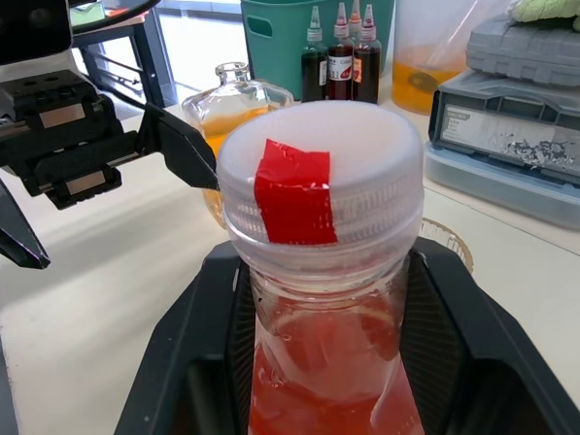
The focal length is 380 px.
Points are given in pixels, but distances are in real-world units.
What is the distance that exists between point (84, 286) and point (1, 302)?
6.2 centimetres

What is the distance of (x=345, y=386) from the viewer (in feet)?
0.28

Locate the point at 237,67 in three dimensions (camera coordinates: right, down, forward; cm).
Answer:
(-4.5, -12.8, 32.6)

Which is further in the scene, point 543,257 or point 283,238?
point 543,257

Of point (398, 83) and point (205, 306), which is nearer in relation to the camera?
point (205, 306)

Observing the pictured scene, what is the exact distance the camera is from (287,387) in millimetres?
90

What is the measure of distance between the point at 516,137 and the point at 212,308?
1.237ft

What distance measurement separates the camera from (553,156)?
34.0 centimetres

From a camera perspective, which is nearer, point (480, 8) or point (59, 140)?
point (59, 140)

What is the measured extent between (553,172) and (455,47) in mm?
229

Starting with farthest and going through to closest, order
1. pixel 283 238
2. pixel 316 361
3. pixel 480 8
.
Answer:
pixel 480 8 → pixel 316 361 → pixel 283 238

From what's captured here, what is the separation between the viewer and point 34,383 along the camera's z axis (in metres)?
0.24

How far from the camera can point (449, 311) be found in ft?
0.20

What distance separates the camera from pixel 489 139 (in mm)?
372

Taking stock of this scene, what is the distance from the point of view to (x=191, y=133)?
175 mm

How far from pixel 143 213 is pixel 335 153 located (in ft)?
1.20

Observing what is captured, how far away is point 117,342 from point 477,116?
370 millimetres

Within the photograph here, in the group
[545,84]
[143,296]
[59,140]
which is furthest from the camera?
[545,84]

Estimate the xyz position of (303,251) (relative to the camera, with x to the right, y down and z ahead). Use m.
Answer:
(0.002, 0.005, 0.062)

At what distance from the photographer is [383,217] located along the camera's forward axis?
61 mm

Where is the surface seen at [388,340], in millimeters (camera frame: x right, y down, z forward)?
(21, 26, 82)

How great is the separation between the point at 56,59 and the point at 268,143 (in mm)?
155

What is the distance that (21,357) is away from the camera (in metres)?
0.26
